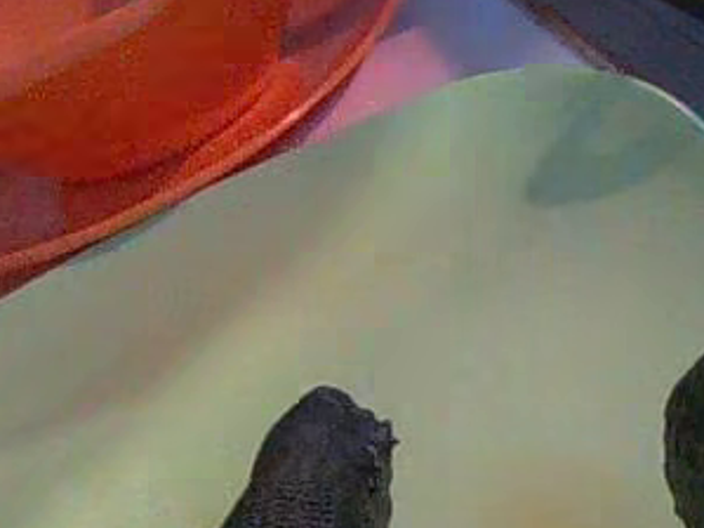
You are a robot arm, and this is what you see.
Need the camera-distance difference: the spot at [8, 234] minus the spot at [154, 22].

6.6 centimetres

Need to know the nearer one: the spot at [302, 413] or the spot at [672, 12].

the spot at [302, 413]

How far away does the spot at [130, 493] sit from the point where this was shot?

20.3 centimetres

What's the distance from my viewpoint to the spot at [422, 279]?

21.3 centimetres

From where this photo was taken, how far away is the spot at [636, 97]?

20.2 centimetres

